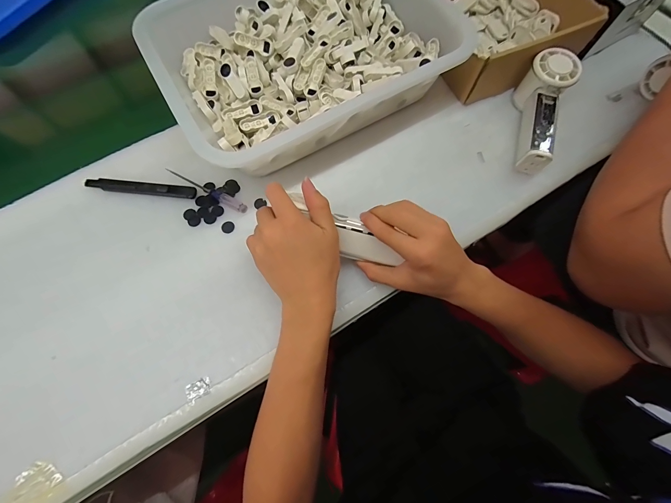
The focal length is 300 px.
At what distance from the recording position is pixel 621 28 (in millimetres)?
422

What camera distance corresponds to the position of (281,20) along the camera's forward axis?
39.5cm

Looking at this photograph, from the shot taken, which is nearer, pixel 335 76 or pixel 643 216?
pixel 643 216

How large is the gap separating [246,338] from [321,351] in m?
0.090

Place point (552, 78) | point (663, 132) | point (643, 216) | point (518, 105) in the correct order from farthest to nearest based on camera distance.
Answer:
point (518, 105), point (552, 78), point (663, 132), point (643, 216)

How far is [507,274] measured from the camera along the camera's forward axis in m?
0.916

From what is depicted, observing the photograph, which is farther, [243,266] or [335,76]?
[335,76]

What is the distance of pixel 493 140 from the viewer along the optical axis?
40.6 cm

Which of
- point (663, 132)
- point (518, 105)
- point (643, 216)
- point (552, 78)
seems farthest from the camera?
point (518, 105)

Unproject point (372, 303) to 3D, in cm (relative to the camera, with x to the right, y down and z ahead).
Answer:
(4.1, 5.8, 33.3)

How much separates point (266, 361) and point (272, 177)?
0.721ft

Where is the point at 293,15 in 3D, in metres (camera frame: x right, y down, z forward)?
(-0.056, -0.311, 0.399)

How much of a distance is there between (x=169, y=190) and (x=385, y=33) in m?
0.360

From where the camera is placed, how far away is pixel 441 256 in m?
0.276

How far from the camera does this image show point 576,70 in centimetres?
37.0

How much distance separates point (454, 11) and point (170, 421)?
55.0cm

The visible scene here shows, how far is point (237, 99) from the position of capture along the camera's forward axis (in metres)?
0.382

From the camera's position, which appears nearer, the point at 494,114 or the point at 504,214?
the point at 504,214

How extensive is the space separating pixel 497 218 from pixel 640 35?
0.409 m

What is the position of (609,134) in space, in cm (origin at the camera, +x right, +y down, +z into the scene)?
(37.4, -16.1, 41.4)

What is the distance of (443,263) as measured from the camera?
0.277m

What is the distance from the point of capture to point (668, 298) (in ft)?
0.807

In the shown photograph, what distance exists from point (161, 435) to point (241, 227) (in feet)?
0.729
